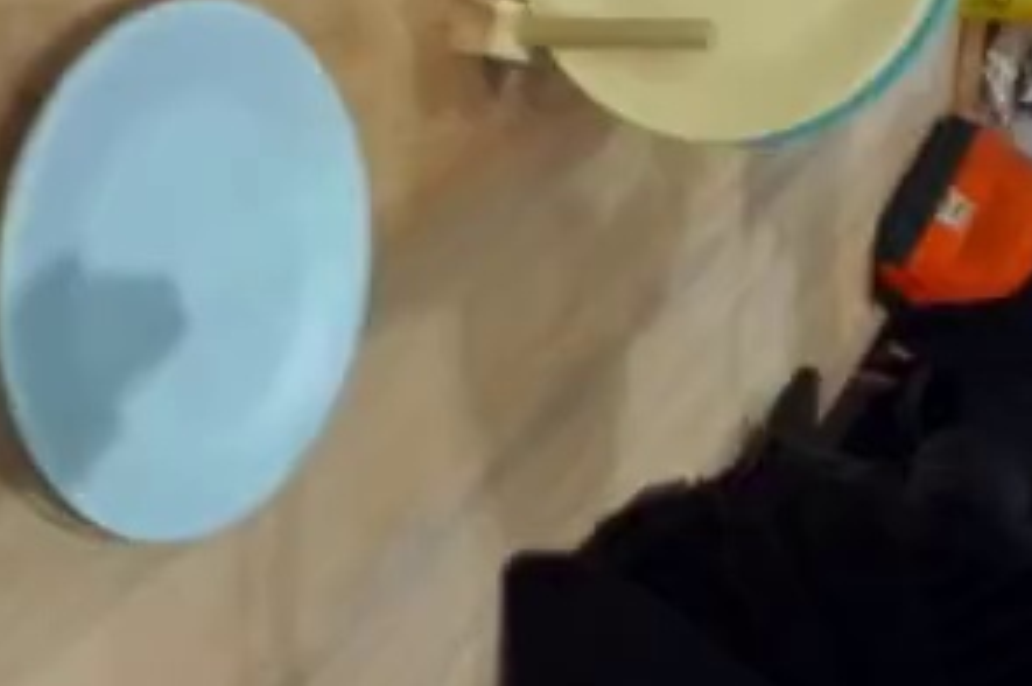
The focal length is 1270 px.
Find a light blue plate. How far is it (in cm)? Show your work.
Location: (183, 257)
Edges: (181, 1), (181, 537)
Apparent size = 537 − 1 = 536 px
Actual size ≈ 11.2 cm
Distance from the camera = focal length × actual size / apparent size = 1270 × 11.2 / 536 = 26.5 cm
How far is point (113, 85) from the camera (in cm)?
24.2
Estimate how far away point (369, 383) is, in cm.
35.1
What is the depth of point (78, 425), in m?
0.251
